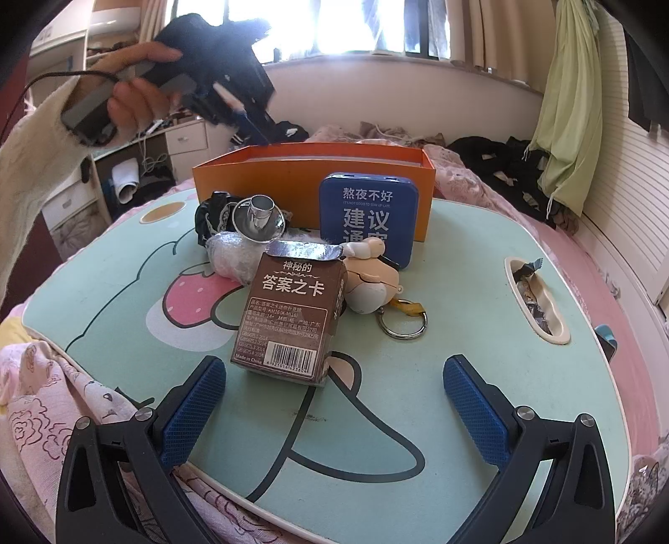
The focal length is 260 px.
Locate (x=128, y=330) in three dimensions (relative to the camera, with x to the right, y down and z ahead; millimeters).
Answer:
(-155, 42, 142)

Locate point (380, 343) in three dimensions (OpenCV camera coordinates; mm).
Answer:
(26, 40, 138)

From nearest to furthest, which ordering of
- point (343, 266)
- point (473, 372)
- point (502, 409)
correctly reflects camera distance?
1. point (502, 409)
2. point (473, 372)
3. point (343, 266)

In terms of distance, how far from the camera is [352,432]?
3.75 inches

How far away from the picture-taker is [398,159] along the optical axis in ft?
0.973

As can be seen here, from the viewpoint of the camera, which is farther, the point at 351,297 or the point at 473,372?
the point at 351,297

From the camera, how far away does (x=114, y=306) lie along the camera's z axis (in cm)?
16.3

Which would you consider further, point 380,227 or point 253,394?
point 380,227

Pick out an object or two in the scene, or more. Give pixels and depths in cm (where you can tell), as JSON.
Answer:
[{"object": "dark cloth", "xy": [213, 217]}, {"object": "table", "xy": [481, 293], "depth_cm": 16.7}, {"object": "metal cup", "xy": [259, 217]}, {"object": "brown carton", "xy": [293, 318], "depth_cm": 11.1}, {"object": "figure keychain", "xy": [372, 280], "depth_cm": 13.8}, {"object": "wrapped ball", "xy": [230, 255], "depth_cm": 16.6}]

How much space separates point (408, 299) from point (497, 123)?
1270 mm

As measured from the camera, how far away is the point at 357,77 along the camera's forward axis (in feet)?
3.382

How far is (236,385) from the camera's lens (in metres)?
0.114

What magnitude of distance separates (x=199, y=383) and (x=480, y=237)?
0.272 meters

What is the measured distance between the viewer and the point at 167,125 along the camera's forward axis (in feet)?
4.224

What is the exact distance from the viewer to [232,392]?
111mm

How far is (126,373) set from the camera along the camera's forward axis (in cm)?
11.2

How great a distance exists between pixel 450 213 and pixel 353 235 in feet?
0.566

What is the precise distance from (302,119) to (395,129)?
53.0 centimetres
